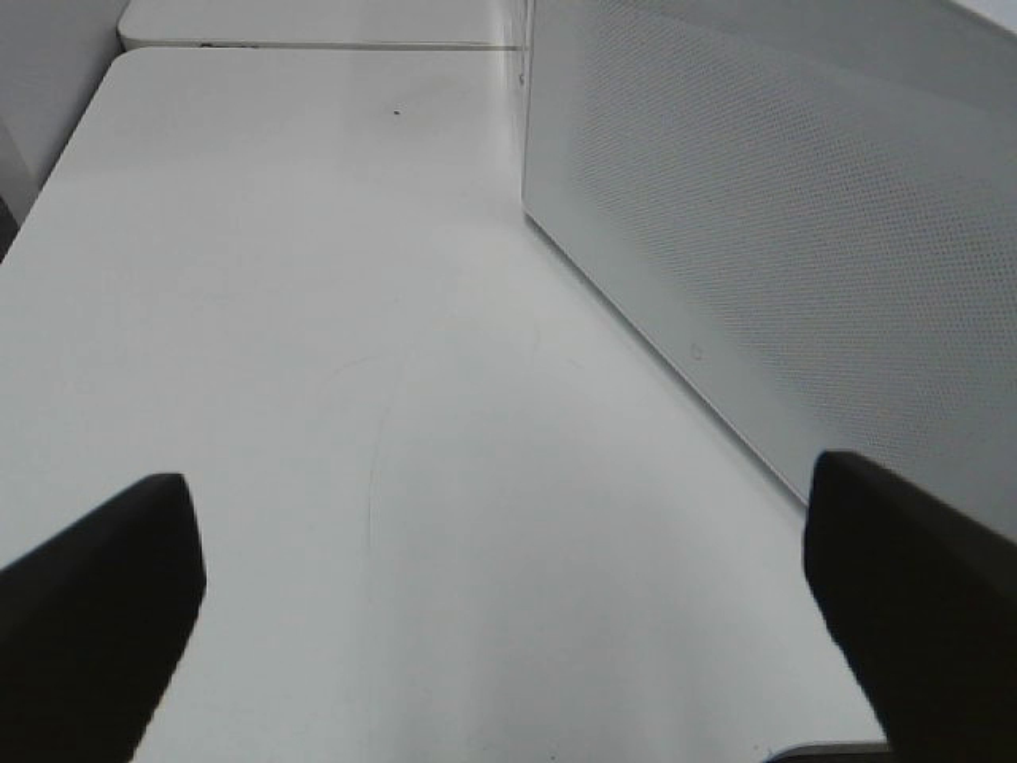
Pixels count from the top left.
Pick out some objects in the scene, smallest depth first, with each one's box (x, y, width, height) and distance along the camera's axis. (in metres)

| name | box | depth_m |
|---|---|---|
| gray panel | [524, 0, 493, 537] | 0.324 |
| gray panel | [0, 0, 127, 189] | 0.604 |

